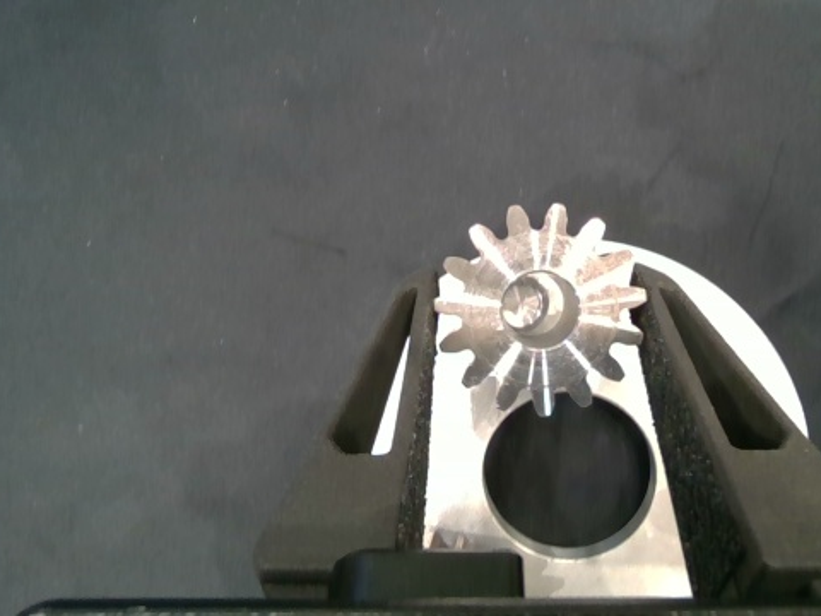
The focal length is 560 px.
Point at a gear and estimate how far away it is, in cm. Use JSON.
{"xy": [544, 300], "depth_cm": 10.7}
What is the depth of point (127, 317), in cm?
18.0
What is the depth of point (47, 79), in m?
0.179
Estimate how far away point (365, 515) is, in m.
0.068
